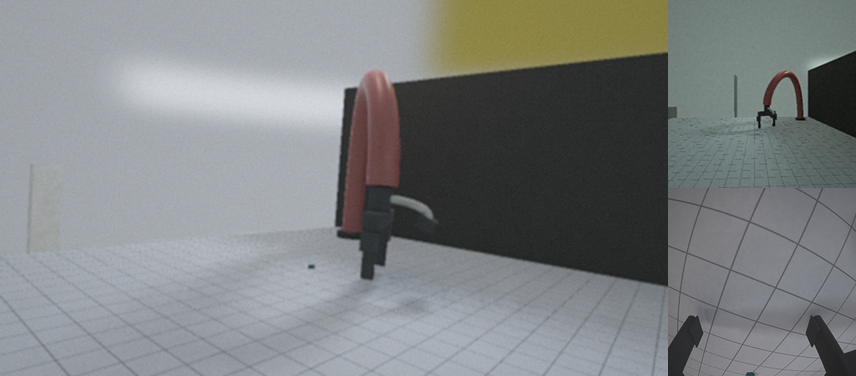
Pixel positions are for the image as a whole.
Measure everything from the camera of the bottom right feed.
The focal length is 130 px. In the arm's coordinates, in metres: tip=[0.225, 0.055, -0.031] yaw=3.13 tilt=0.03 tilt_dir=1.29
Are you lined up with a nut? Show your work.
Nut: at (750, 374)
Spot straight below the gripper: (754, 318)
Offset right in the image ≈ -0.006 m
Offset up in the image ≈ -0.116 m
Image right, in the arm's axes = (cos(yaw), sin(yaw)) = (cos(3.13), sin(3.13)) = (-1.000, 0.012)
Image up, in the arm's axes = (-sin(yaw), cos(yaw)) = (-0.012, -1.000)
Move = offset right × image right + offset up × image up = -0.006 × (-1.000, 0.012) + (-0.116) × (-0.012, -1.000) = (0.007, 0.116) m
Goal = tip + move = (0.225, 0.055) + (0.007, 0.116) = (0.232, 0.171) m
Distance to move = √(0.007² + 0.116²) = 0.116 m
Lined up (within 0.02 m)? 0.116 ≥ 0.02, so no
